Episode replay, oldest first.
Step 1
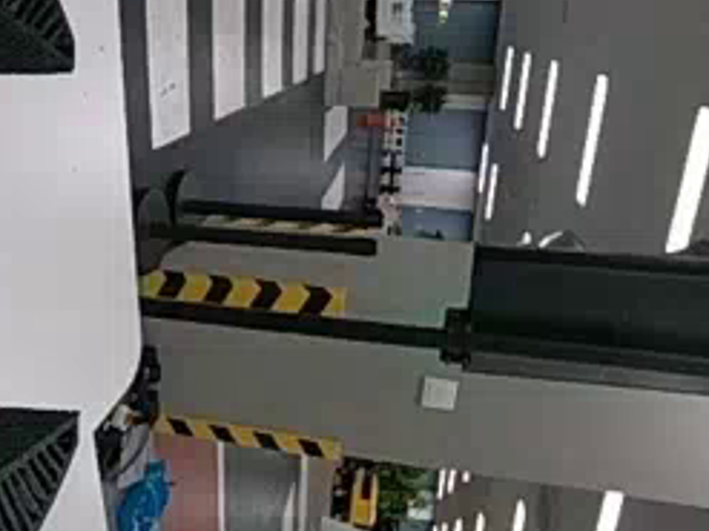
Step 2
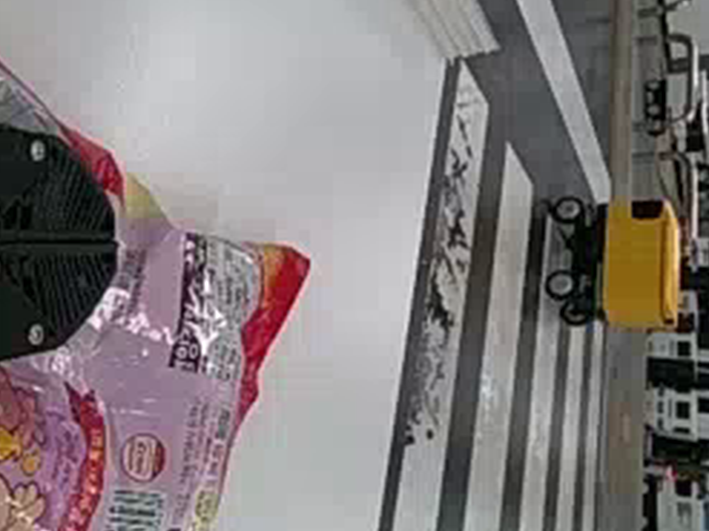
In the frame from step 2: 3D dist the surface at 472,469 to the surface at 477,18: 2.64 m.
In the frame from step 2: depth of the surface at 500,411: 3.24 m.
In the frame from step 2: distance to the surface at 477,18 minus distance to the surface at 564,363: -3.94 m.
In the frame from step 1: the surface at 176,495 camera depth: 3.11 m.
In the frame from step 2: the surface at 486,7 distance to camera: 3.02 m.
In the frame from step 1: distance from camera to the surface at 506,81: 11.81 m.
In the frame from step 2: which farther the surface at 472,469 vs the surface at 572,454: The surface at 572,454.
